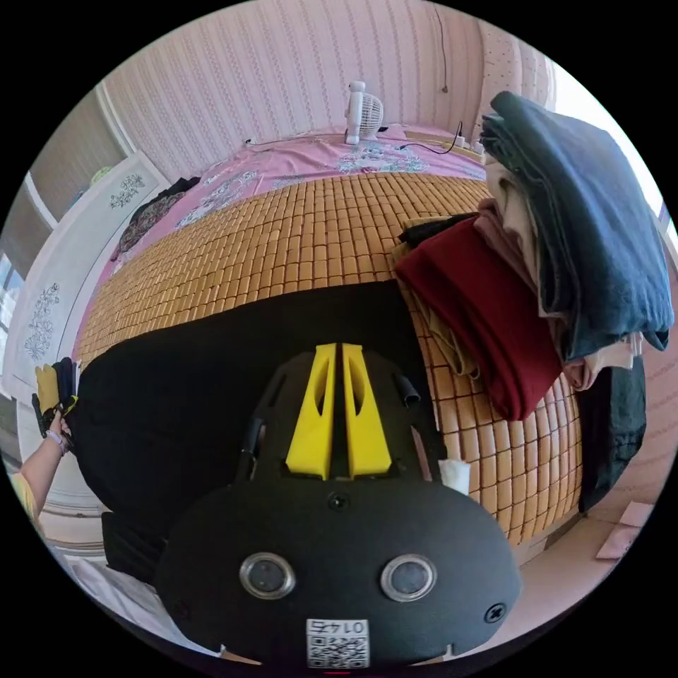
Determine whether pixel (241, 214) or pixel (393, 197) is closer to the camera. Format: JSON
Answer:
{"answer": "pixel (393, 197)"}
If I'm looking through this camera, how far away is pixel (183, 405), in cm? Format: JSON
Answer:
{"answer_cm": 27}
Identify whichever of pixel (510, 314) and pixel (239, 405) lies farther from the camera. Format: JSON
Answer:
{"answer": "pixel (239, 405)"}
